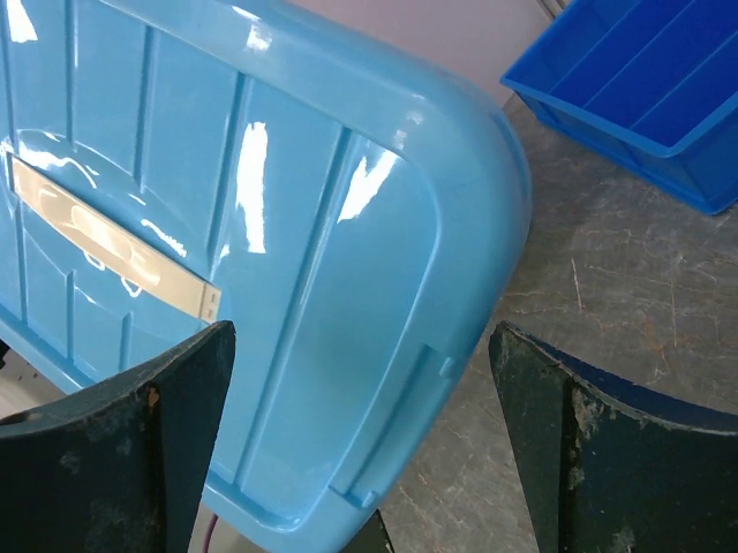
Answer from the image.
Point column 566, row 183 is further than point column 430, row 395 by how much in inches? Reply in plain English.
14.6in behind.
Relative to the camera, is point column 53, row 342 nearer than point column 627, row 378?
Yes
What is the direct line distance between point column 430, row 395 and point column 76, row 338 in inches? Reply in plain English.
The distance is about 8.0in.
